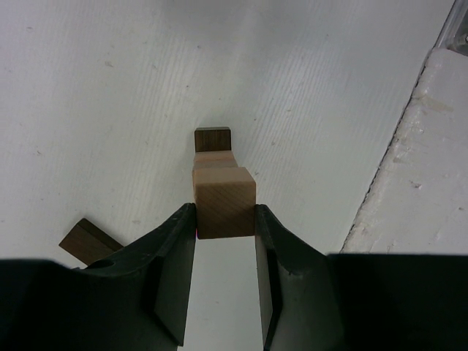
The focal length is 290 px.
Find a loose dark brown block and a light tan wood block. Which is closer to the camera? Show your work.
Loose dark brown block: pixel (86, 242), depth ≈ 26.3 cm
Light tan wood block: pixel (224, 201), depth ≈ 14.1 cm
Depths: 14.1 < 26.3
Closer: light tan wood block
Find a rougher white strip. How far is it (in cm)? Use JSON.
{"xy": [424, 190], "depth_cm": 28.6}
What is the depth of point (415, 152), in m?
0.28
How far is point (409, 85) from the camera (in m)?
0.27
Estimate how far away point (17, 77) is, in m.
0.24
